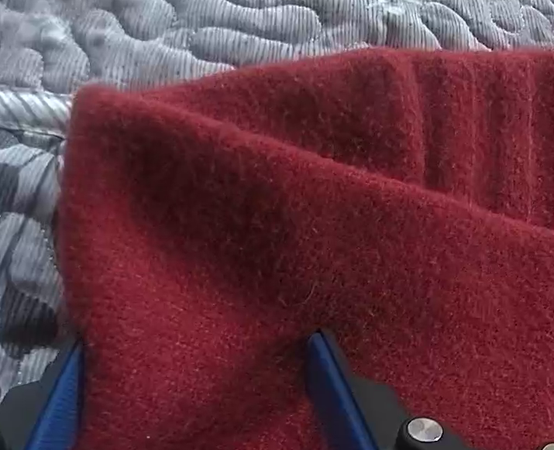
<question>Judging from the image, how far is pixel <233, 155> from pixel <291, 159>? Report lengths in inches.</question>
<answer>about 0.6 inches</answer>
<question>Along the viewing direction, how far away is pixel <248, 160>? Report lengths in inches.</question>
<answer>about 4.7 inches</answer>
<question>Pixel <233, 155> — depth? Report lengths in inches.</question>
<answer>about 4.7 inches</answer>
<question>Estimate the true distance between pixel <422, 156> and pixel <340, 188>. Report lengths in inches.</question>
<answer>about 1.2 inches</answer>
